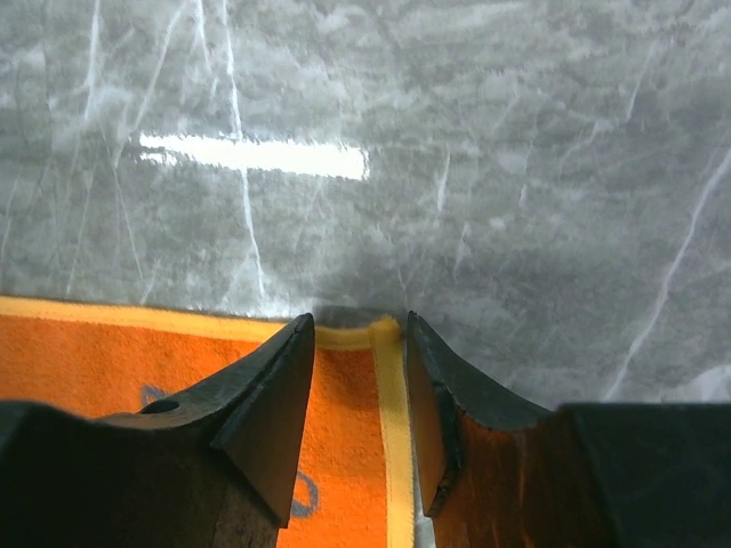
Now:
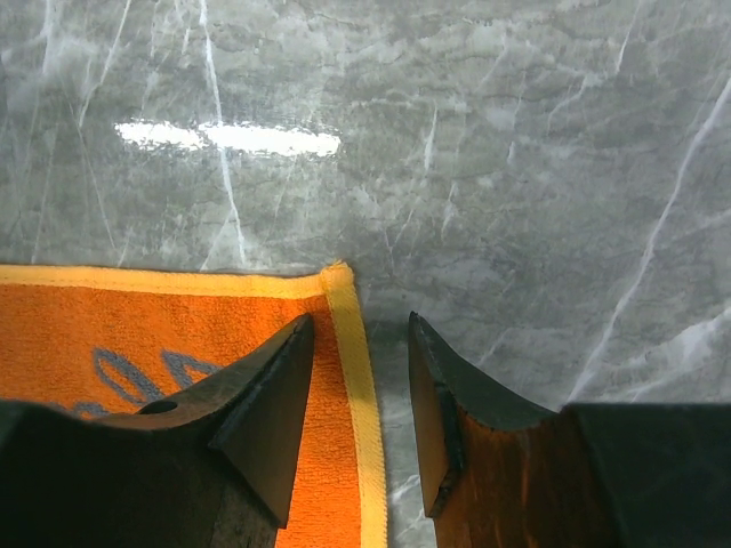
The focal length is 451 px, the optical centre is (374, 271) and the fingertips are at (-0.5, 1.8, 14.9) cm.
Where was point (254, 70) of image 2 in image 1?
[276, 116]
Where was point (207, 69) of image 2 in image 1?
[233, 115]
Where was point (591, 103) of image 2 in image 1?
[602, 148]
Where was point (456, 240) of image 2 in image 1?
[468, 279]
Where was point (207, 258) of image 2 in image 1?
[228, 291]
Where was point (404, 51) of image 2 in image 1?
[419, 99]
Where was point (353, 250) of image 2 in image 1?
[368, 287]
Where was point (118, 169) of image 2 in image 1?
[148, 206]
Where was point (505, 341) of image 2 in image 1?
[517, 379]
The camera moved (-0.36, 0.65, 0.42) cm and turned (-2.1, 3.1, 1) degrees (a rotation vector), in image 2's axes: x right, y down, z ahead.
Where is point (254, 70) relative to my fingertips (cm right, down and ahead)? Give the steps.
Match in image 1: (276, 116)
Lens distortion: small
Without the rotation = (276, 116) rotated by (2.1, -3.1, -1) degrees = (246, 97)
Parallax in y = 97 - 70 = 27 px
Pixels from centre = 97 - 271 = -174 px
Depth = (focal length · move down - pixels from centre · move ahead) / parallax = (451 · 0.65 - (-174) · 0.42) / 27 = (293.15 - (-73.08)) / 27 = 366.23 / 27 = 13.6 cm
Right of the camera = (x - centre x) · depth / focal length = (254 - 374) · 13.6 / 451 = -3.6 cm
Down from the camera = (y - centre y) · depth / focal length = (70 - 271) · 13.6 / 451 = -6.1 cm
From the fingertips = (right, down, depth) - fingertips = (-3.6, -6.1, 13.6) - (-0.5, 1.8, 14.9) = (-3.1, -7.9, -1.3) cm
If I closed now, would that point be between the fingertips? no
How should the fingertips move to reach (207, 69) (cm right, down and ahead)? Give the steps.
Match in image 1: (233, 115)
Lens distortion: small
Without the rotation = (233, 115) rotated by (2.1, -3.1, -1) degrees = (201, 96)
Parallax in y = 96 - 69 = 27 px
Pixels from centre = 96 - 271 = -175 px
Depth = (focal length · move down - pixels from centre · move ahead) / parallax = (451 · 0.65 - (-175) · 0.42) / 27 = (293.15 - (-73.5)) / 27 = 366.65 / 27 = 13.6 cm
Right of the camera = (x - centre x) · depth / focal length = (207 - 374) · 13.6 / 451 = -5.0 cm
Down from the camera = (y - centre y) · depth / focal length = (69 - 271) · 13.6 / 451 = -6.1 cm
From the fingertips = (right, down, depth) - fingertips = (-5.0, -6.1, 13.6) - (-0.5, 1.8, 14.9) = (-4.5, -7.9, -1.3) cm
If I closed now, would that point be between the fingertips? no
